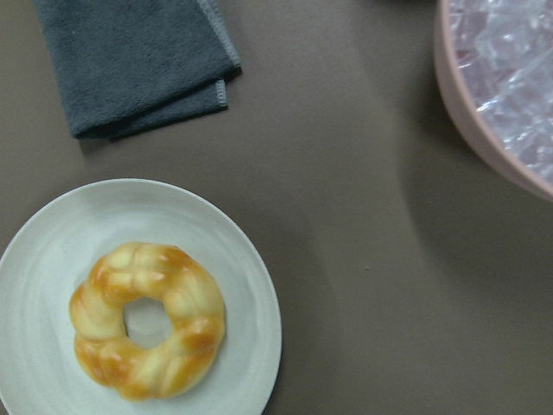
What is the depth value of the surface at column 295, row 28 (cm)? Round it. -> I'd say 28 cm.
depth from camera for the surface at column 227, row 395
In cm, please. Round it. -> Depth: 28 cm.
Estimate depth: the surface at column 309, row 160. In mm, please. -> 282 mm, roughly.
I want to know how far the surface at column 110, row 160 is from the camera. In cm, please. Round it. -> The depth is 29 cm.
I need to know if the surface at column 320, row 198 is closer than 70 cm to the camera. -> Yes
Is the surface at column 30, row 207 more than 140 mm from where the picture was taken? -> Yes
